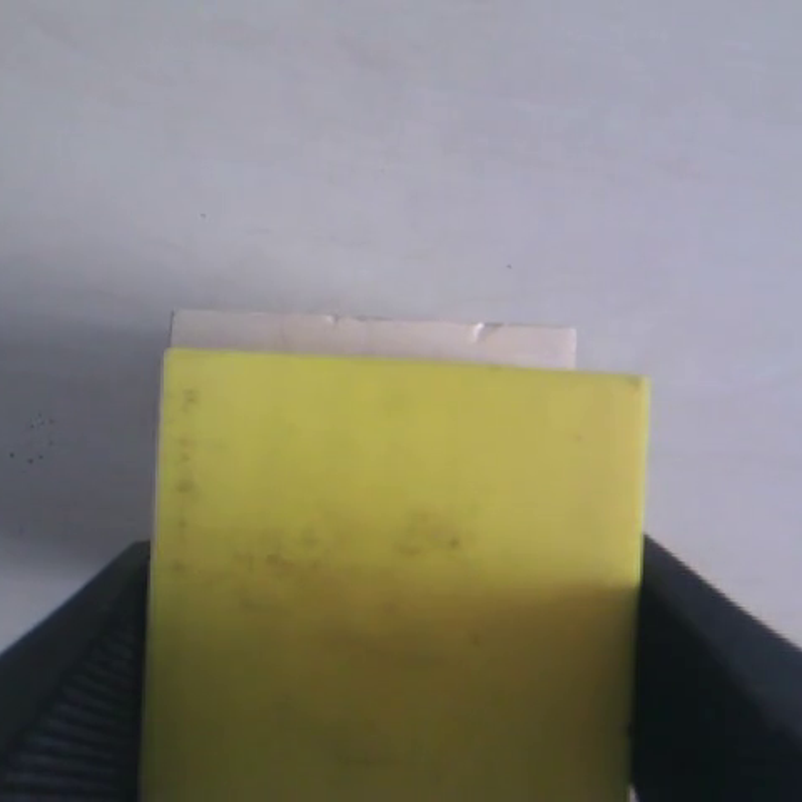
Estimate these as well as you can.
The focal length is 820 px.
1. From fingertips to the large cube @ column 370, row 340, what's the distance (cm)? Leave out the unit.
5.7
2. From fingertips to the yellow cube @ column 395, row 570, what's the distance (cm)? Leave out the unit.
2.1
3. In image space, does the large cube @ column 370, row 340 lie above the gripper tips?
yes
